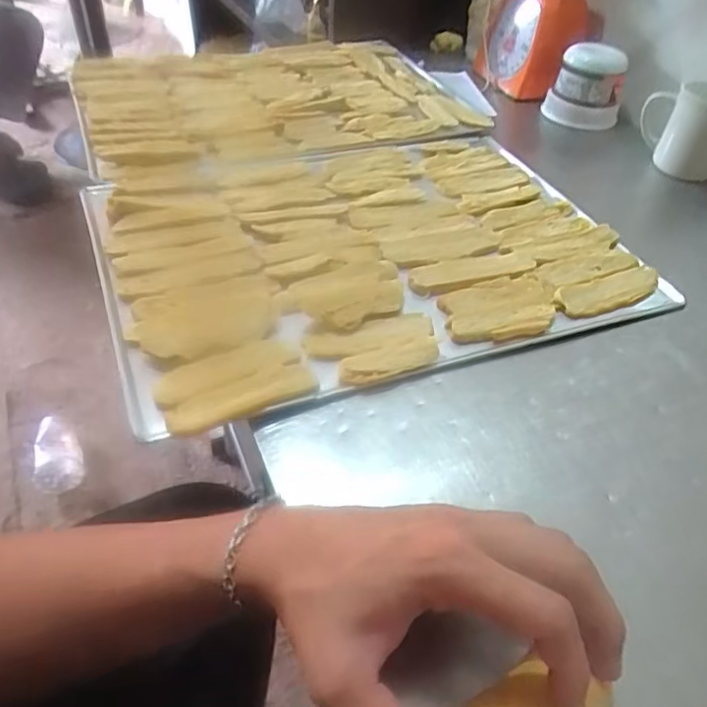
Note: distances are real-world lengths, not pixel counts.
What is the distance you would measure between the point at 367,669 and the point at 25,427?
1.240 meters

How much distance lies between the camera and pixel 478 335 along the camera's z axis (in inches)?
18.48

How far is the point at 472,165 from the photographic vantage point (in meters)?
0.653

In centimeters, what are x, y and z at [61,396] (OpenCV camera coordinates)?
(-64.8, 9.5, 136.8)

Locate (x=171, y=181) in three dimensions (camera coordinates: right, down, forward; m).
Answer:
(-0.174, -0.165, 0.590)

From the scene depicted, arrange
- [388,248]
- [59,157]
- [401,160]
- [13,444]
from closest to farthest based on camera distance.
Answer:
[388,248] → [401,160] → [13,444] → [59,157]

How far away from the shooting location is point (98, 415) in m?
1.364

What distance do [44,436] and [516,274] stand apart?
1.058 meters

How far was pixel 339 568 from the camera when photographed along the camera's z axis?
27.0 cm

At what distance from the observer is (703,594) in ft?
1.135

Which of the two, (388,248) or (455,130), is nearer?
(388,248)

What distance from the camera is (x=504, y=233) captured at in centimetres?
57.5

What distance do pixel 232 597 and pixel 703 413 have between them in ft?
1.125

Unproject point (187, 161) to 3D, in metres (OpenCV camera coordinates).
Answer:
(-0.167, -0.192, 0.618)

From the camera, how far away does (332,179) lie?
609mm

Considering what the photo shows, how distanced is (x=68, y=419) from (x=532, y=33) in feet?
3.752

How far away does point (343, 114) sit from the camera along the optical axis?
714 millimetres

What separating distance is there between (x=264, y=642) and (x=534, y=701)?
0.187m

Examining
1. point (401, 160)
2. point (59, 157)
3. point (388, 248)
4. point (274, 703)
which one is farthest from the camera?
point (59, 157)

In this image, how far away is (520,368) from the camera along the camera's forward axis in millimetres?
452

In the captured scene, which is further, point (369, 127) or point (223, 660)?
point (369, 127)

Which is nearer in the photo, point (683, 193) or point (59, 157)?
point (683, 193)

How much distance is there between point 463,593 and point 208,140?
0.544 m
